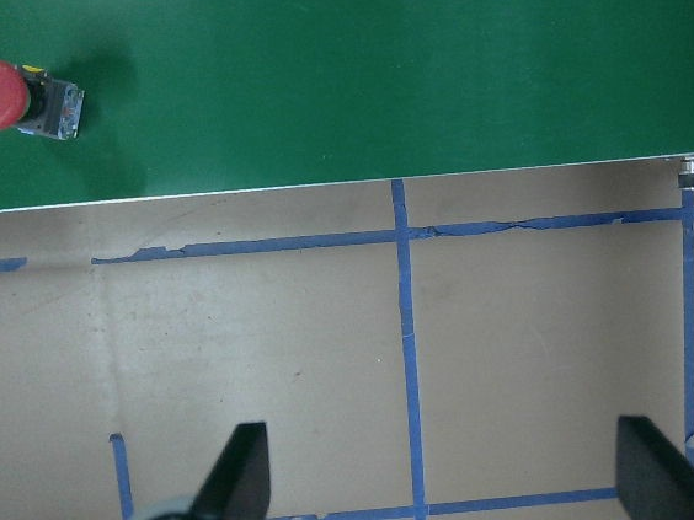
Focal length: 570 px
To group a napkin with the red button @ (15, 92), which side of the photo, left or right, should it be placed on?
left
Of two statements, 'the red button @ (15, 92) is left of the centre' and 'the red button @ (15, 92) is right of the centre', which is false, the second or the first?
the second
